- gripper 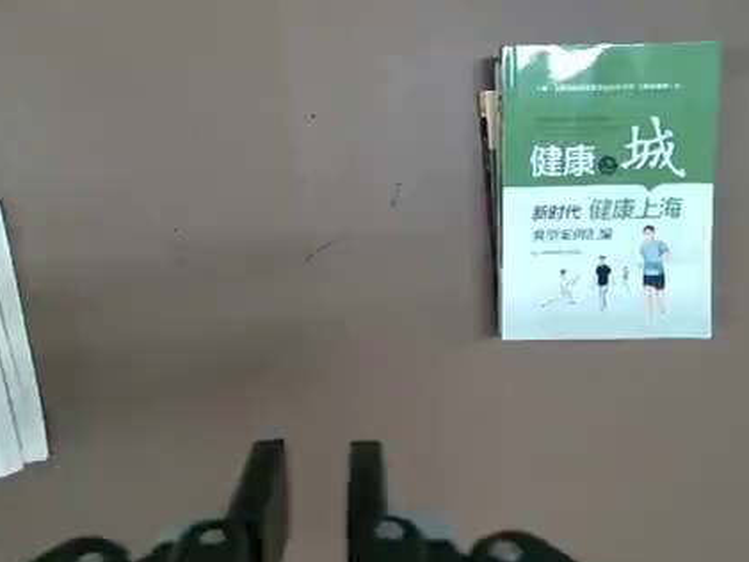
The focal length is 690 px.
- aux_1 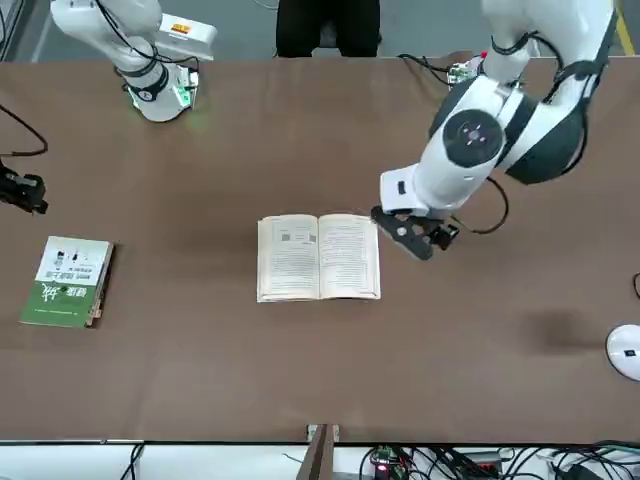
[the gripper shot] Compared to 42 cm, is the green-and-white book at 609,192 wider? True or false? False.
